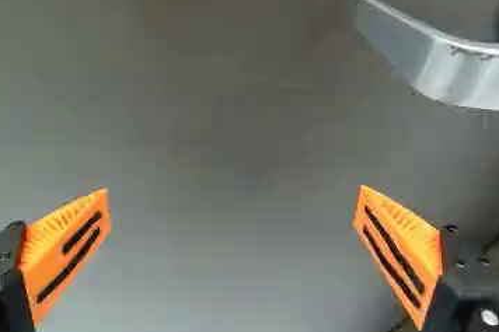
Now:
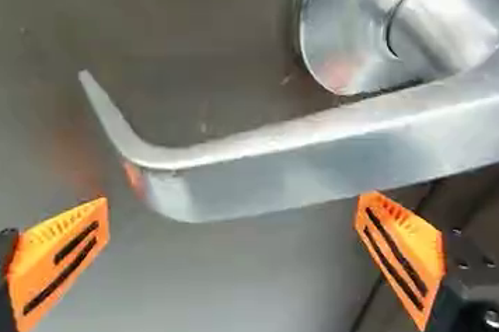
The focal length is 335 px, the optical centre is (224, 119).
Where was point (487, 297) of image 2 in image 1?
on the gripper
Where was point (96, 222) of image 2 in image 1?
moved
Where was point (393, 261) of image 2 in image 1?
on the gripper
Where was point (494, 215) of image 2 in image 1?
out of view
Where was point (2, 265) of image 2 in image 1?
on the gripper
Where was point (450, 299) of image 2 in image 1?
on the gripper
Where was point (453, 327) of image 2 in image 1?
on the gripper
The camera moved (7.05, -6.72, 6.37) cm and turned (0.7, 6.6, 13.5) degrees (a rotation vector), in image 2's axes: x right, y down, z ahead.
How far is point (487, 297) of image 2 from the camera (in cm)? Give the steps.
Same point in image 1: it moves with the camera, so can't triangulate
Depth ≈ 10.6 cm
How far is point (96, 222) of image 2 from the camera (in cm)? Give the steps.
Same point in image 1: it moved, so can't triangulate
Depth ≈ 15.6 cm
